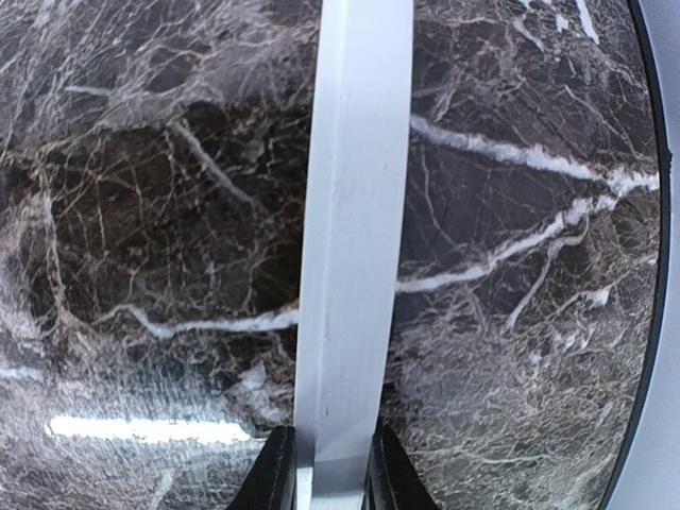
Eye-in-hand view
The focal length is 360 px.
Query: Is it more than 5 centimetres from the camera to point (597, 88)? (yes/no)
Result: yes
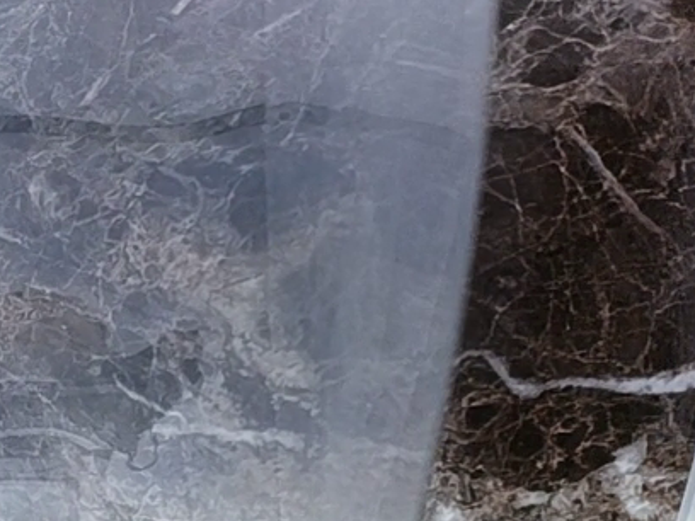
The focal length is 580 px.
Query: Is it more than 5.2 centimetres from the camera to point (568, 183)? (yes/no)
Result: yes
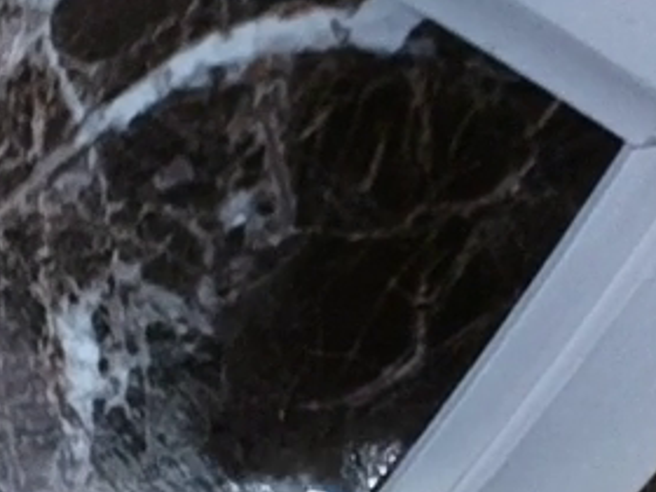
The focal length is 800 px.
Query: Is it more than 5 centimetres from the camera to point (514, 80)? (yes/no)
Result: yes
